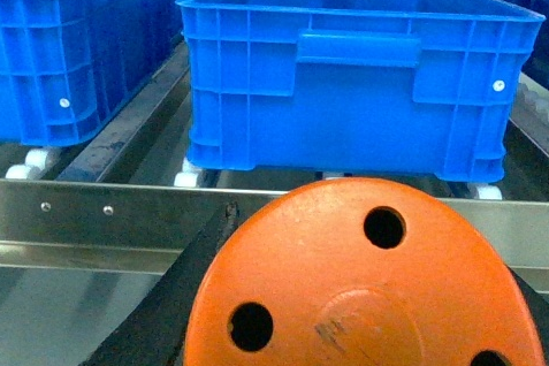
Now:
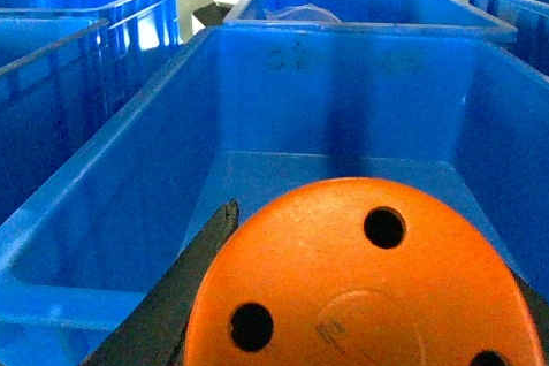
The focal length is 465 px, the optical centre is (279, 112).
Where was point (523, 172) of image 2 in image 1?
hidden
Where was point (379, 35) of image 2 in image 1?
out of view
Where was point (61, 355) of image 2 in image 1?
[215, 29]
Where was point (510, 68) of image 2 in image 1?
out of view
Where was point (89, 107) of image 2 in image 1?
[159, 20]
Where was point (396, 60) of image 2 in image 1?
out of view
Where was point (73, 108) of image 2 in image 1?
[152, 16]
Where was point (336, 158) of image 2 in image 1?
hidden
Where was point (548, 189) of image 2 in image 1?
hidden
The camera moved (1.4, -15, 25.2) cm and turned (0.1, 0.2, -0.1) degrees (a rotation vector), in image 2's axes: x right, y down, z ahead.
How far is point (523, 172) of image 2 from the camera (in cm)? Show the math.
Same point in image 1: hidden, so can't triangulate
Depth ≈ 40.4 cm
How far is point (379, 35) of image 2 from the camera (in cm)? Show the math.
Same point in image 1: out of view, so can't triangulate
Depth ≈ 52.4 cm
